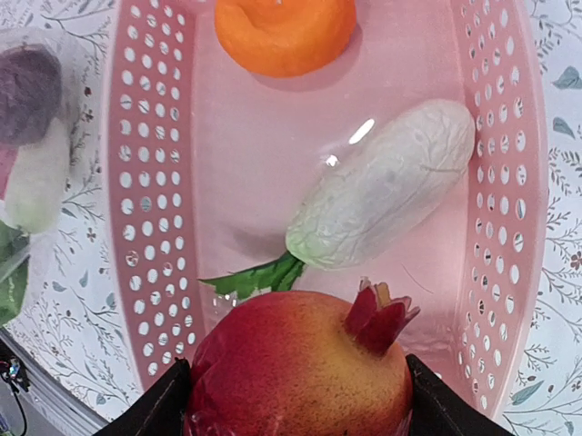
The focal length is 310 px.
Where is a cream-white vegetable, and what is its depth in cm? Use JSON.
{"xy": [398, 174], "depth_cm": 14.1}
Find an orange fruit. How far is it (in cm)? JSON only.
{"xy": [277, 38], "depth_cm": 14.2}
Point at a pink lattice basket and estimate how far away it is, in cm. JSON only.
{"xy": [215, 147], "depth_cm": 21.2}
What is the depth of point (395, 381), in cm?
6.8
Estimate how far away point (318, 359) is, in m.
0.067
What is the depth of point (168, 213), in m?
0.193
